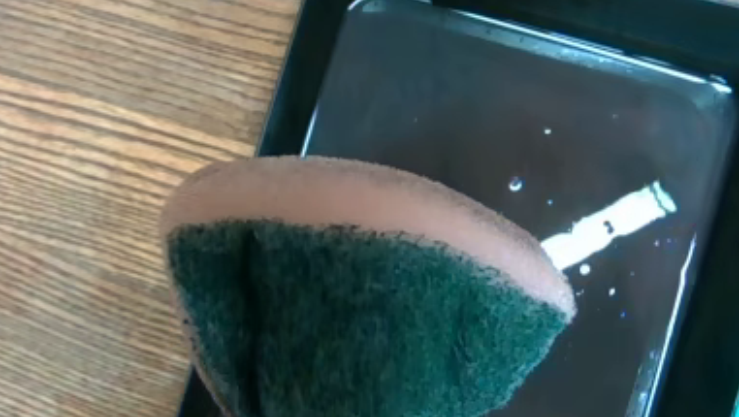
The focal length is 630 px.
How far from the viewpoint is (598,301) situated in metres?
0.26

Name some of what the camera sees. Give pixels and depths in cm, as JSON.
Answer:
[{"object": "green sponge", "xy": [363, 332], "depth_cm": 7.7}, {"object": "black tray", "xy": [675, 301], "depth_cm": 26.2}]

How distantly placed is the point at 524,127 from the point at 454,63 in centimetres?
4.0

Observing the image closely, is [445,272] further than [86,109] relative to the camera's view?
No

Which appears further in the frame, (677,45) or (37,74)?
(37,74)

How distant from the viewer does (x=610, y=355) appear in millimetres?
260

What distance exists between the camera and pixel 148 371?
0.870 feet

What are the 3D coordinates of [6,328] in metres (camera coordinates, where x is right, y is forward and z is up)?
(-0.164, 0.269, -0.054)

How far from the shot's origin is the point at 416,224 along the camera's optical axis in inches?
3.16

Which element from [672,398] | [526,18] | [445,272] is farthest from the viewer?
[526,18]

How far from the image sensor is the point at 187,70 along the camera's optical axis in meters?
0.28

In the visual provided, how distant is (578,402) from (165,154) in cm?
20.5

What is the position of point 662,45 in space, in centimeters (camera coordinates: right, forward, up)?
(11.7, 26.6, 6.4)

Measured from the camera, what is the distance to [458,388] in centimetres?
8.2

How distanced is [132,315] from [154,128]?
83 mm

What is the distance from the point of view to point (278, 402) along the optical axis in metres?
0.08

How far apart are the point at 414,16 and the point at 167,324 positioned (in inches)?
6.71

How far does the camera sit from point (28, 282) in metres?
0.27
